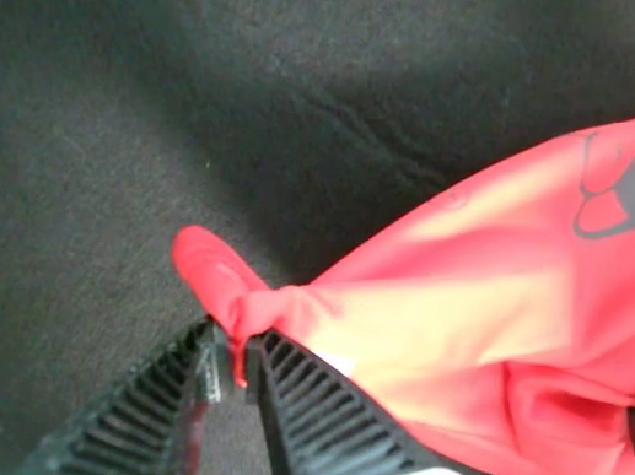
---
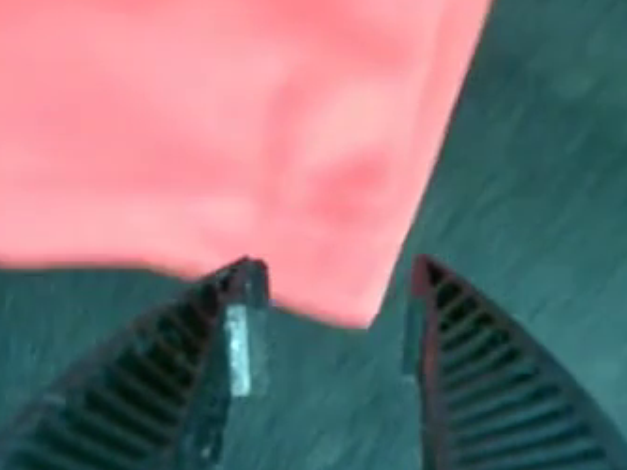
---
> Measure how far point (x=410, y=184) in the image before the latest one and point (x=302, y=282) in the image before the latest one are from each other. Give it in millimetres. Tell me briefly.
Roughly 46 mm in a straight line.
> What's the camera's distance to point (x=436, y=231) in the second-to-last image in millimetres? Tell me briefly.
It's roughly 151 mm from the lens.
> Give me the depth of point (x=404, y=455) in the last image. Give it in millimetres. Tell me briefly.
Around 218 mm.
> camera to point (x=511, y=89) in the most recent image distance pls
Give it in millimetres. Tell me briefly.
Estimated at 183 mm.
